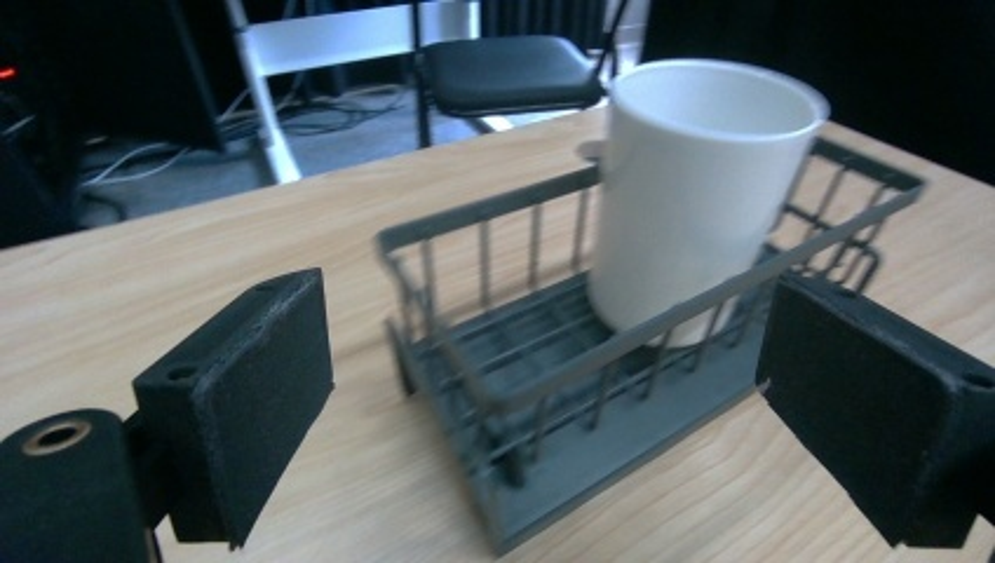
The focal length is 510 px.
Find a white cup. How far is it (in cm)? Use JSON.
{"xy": [691, 198], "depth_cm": 17.2}
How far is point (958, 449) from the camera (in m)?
0.06
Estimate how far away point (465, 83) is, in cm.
103.6
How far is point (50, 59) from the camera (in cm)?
151.2
